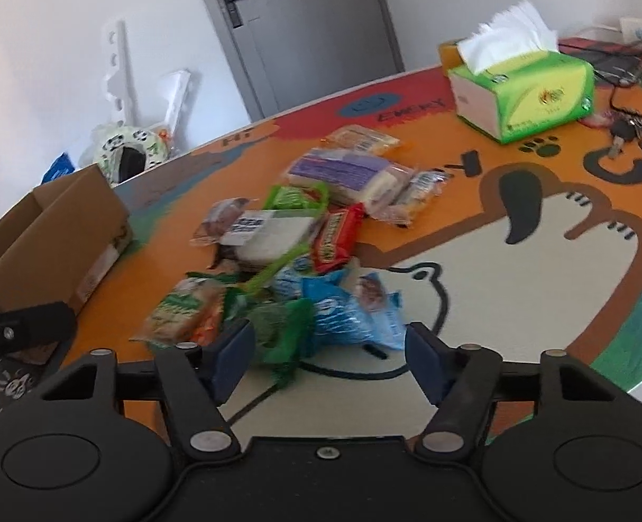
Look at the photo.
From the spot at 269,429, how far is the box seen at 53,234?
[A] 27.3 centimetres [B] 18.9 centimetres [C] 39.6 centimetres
A

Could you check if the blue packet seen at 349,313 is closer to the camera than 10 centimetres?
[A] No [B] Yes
A

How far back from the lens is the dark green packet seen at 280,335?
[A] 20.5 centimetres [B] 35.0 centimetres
A

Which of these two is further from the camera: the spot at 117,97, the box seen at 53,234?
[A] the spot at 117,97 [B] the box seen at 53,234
A

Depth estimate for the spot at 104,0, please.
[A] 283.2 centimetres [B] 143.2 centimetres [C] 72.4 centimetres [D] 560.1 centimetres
B

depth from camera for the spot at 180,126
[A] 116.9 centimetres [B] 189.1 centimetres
B

